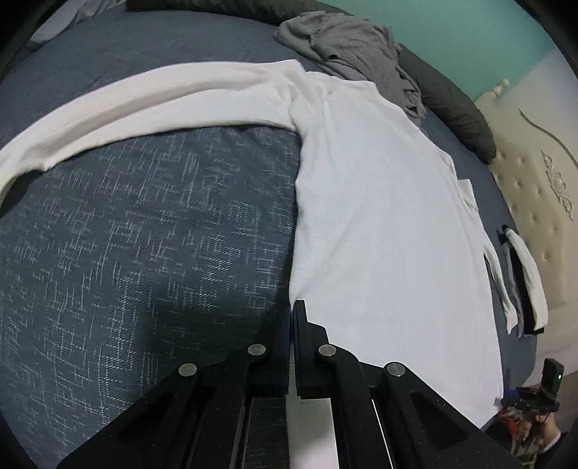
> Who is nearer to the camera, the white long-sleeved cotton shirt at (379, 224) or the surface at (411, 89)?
the white long-sleeved cotton shirt at (379, 224)
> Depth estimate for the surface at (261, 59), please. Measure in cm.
27.1 cm
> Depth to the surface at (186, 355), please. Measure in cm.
10.6 cm
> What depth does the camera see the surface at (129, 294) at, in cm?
10.3 cm
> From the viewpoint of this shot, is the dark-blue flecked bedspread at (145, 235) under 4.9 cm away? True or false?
false
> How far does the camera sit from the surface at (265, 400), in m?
0.112 m
